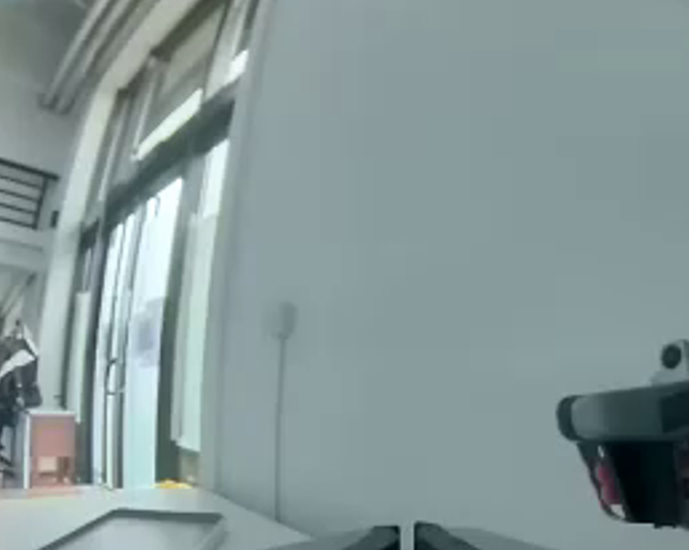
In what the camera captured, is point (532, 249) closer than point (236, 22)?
Yes

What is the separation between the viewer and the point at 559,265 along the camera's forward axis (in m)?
0.661

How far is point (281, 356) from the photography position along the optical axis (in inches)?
43.12

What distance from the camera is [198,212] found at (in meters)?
2.426

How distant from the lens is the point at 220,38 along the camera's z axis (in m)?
2.795

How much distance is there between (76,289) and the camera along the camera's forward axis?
13.306ft

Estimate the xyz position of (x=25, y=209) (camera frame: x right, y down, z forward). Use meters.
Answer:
(-4.266, -0.967, 4.768)

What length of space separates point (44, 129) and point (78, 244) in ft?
7.559

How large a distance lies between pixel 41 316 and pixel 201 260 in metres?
3.082

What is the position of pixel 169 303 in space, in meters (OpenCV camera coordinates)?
(-0.992, 0.144, 2.217)

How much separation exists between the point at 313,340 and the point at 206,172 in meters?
1.870

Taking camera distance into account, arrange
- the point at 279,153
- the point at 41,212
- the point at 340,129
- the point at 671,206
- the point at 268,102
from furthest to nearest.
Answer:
the point at 41,212, the point at 268,102, the point at 279,153, the point at 340,129, the point at 671,206

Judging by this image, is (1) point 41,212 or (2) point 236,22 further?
(1) point 41,212

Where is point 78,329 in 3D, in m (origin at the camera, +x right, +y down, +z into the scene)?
(-2.635, 0.480, 3.645)

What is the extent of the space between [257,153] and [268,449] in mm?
1004

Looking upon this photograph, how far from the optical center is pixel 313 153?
47.92 inches

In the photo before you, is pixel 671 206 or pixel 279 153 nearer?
pixel 671 206

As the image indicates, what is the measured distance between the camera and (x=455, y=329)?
2.523 ft

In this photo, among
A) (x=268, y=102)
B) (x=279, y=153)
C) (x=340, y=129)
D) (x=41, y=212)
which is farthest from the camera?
(x=41, y=212)

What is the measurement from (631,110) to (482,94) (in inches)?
13.20

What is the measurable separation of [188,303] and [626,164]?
214.5 centimetres

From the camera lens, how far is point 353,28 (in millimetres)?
1263

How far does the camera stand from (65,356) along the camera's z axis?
382.8 centimetres
